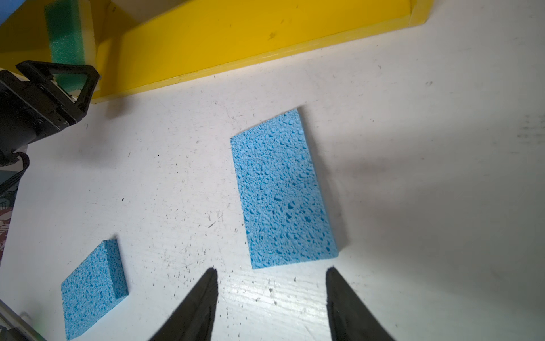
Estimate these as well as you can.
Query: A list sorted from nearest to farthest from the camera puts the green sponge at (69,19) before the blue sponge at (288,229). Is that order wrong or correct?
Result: wrong
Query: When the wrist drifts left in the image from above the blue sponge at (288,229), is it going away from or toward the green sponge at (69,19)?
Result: toward
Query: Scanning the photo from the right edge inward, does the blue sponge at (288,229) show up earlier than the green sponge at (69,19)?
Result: yes
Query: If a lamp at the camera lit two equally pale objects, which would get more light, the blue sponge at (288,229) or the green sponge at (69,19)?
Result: the blue sponge
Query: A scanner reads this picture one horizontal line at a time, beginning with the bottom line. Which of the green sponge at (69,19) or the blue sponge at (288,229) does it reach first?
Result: the blue sponge
